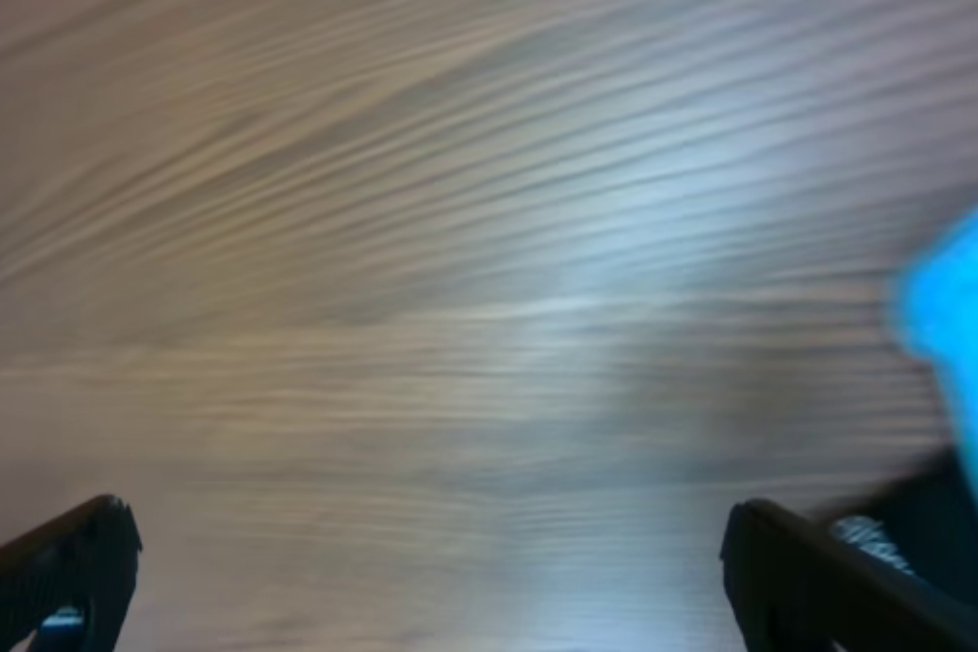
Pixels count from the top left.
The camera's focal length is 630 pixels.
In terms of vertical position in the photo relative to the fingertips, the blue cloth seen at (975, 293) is further up.
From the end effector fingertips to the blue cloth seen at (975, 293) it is 232mm.
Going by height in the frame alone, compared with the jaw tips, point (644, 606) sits lower.
